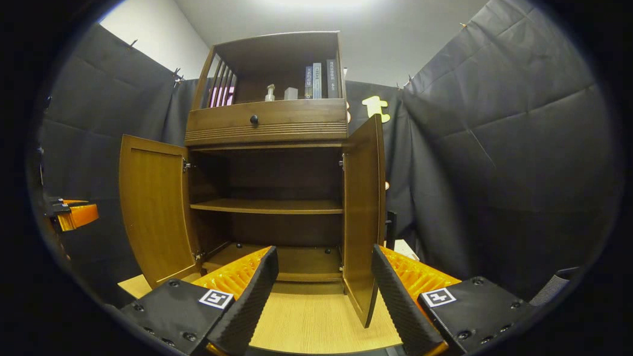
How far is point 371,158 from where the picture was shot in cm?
32.5

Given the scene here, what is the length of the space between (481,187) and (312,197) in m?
0.779

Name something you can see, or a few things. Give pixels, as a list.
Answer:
- pale wooden floor (310, 320)

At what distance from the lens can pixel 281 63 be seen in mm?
814

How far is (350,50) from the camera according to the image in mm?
1308

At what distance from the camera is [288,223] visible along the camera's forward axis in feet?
3.028

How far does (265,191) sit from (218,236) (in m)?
0.337

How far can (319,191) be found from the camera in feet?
2.990

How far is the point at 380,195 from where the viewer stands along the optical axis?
11.37 inches

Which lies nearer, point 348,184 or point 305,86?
point 348,184

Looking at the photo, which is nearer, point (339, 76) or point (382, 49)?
point (339, 76)

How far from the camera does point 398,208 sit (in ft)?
4.088

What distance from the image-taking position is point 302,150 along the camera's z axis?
26.44 inches

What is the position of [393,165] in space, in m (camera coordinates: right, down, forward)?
(0.544, -0.092, 1.290)

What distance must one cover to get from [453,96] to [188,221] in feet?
4.361

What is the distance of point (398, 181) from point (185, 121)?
5.058 feet

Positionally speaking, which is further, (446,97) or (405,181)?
(405,181)

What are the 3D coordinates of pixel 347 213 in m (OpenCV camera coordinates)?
(0.087, 0.116, 0.547)
